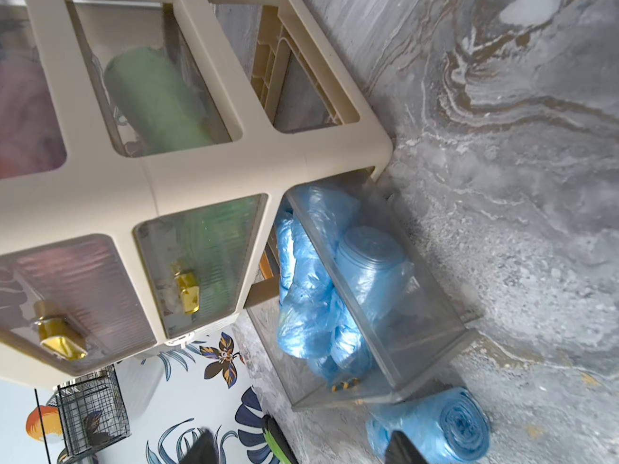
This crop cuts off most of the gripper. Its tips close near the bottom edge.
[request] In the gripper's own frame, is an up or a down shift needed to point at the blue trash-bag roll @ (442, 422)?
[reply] Down
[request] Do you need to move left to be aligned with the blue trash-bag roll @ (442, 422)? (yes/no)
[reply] No
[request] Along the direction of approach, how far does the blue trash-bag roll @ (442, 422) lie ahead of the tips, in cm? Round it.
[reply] ~7cm
